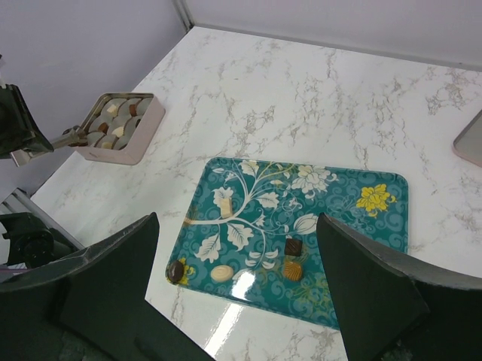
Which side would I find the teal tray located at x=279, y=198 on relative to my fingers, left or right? right
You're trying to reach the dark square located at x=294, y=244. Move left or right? right
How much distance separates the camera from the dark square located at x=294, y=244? about 0.478 metres
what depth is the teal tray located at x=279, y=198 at about 0.543 metres
